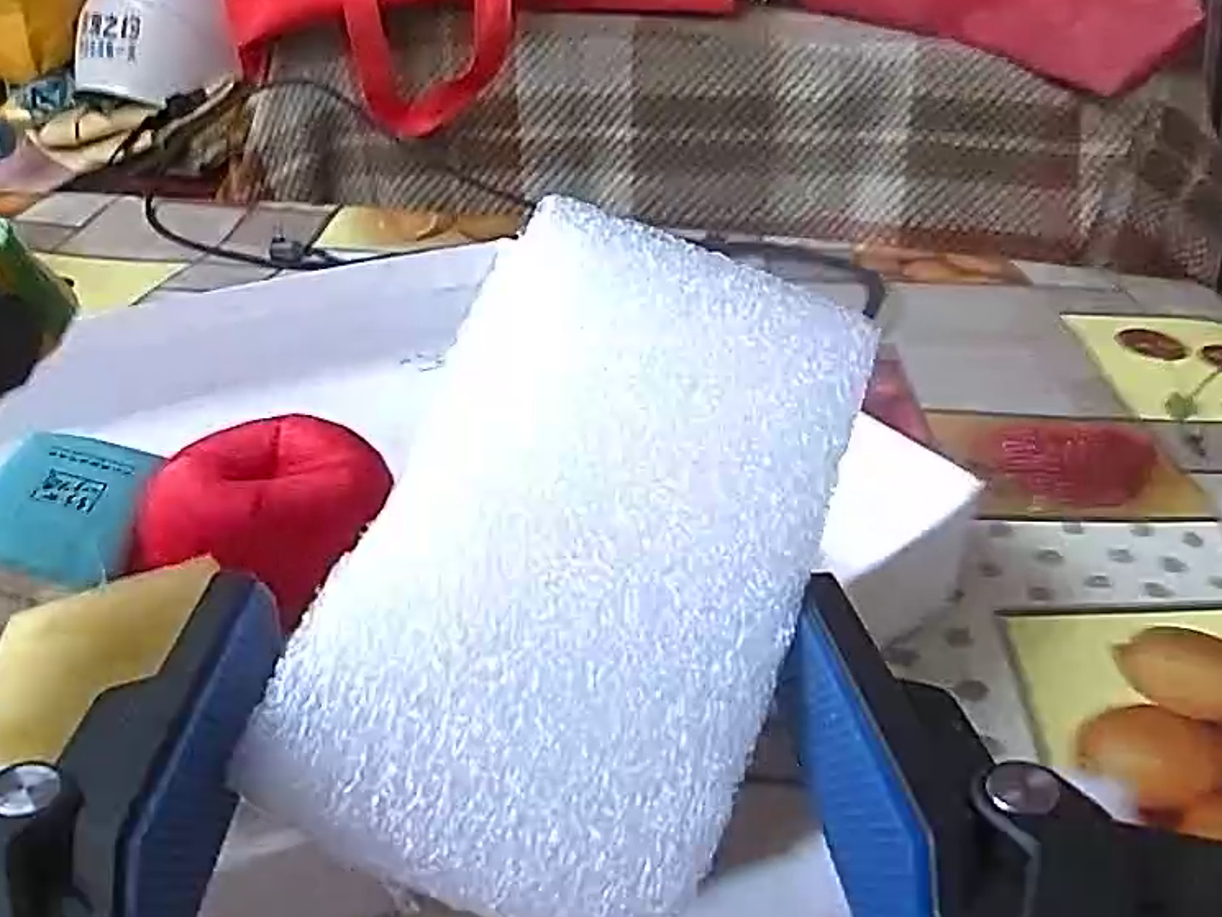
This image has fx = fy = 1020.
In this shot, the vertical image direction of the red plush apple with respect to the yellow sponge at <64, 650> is up.
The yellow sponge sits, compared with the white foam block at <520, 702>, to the left in the photo.
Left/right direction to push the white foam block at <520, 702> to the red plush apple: left.
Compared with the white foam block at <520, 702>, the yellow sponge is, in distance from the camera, farther.
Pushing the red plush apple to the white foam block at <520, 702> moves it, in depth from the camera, closer
